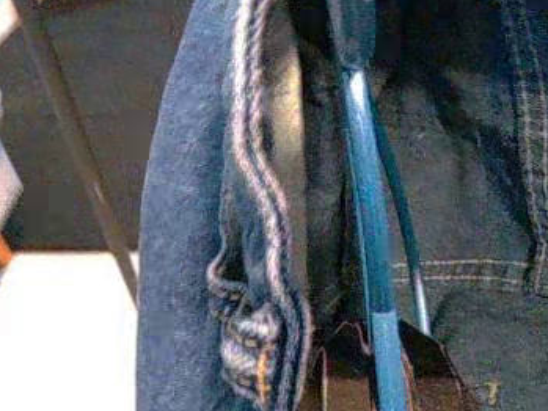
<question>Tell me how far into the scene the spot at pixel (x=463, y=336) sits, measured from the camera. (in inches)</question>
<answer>Roughly 5.0 inches.</answer>
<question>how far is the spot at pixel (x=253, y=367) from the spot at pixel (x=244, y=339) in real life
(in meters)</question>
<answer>Roughly 0.005 meters.</answer>
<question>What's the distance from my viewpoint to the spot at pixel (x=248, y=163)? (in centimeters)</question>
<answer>Roughly 9.7 centimeters.</answer>
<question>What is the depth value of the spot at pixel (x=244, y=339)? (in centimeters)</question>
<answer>Roughly 9.8 centimeters.</answer>
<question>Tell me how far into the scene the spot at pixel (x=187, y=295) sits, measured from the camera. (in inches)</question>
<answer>Roughly 5.3 inches.</answer>
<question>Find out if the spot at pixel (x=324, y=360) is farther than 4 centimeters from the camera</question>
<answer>Yep.</answer>
